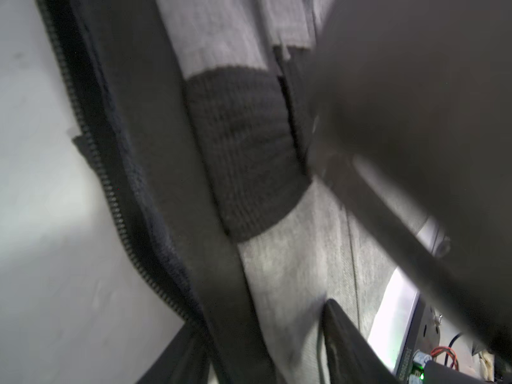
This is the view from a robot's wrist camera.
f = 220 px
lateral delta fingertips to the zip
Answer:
Approximately 2.5 in left.
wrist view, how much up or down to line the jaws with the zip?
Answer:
Roughly 3.8 in up.
